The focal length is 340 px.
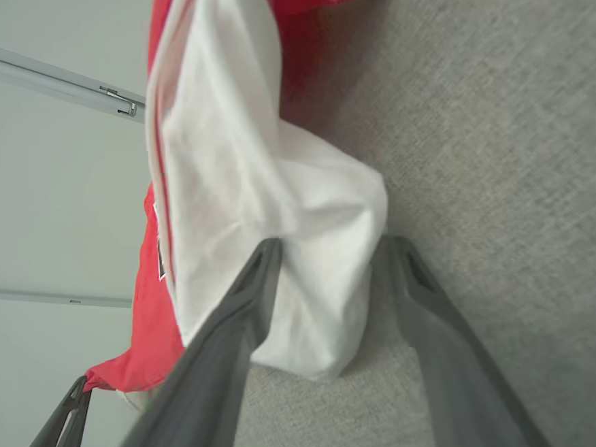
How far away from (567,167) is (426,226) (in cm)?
3.5

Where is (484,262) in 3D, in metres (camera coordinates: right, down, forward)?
(0.044, 0.009, 0.077)

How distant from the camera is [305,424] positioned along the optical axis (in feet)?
0.43

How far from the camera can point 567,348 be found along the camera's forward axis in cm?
6.3

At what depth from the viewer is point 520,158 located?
0.234ft

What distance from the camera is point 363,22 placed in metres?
0.12

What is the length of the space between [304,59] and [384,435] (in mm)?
143

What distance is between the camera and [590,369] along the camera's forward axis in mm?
60

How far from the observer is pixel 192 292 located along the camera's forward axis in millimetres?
127

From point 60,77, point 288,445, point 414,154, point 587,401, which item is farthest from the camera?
point 60,77

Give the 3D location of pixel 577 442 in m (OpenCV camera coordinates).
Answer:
(0.054, 0.043, 0.060)

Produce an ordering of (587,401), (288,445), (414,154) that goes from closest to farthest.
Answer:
(587,401) → (414,154) → (288,445)

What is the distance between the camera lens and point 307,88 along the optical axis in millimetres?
141

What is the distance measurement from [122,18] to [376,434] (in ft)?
2.47

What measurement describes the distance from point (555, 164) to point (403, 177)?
0.127ft

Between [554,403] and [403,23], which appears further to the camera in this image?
[403,23]

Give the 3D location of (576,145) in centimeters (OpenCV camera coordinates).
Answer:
(5.6, -1.6, 6.3)

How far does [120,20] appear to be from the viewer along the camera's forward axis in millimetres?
613

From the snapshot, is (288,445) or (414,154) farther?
(288,445)

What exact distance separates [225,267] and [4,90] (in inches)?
30.37

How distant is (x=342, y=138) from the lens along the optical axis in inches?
4.74

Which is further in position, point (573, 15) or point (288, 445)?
point (288, 445)

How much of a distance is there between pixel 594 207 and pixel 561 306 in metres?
0.02
